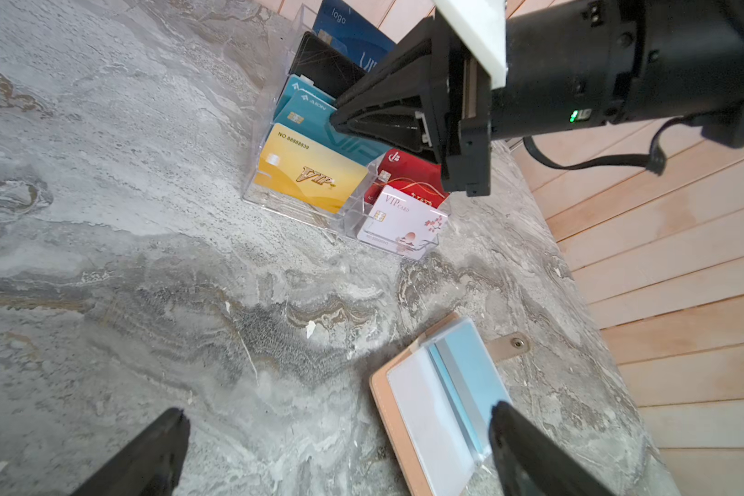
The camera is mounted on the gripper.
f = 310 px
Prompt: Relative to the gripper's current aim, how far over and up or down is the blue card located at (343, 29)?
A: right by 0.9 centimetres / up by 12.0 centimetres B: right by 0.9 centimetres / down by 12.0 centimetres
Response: A: right by 0.9 centimetres / up by 12.0 centimetres

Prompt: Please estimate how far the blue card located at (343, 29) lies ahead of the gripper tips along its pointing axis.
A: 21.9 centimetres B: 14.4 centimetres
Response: A: 21.9 centimetres

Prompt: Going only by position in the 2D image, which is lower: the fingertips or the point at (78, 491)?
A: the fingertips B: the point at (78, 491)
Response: B: the point at (78, 491)

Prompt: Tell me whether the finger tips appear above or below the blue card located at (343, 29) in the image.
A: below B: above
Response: A: below

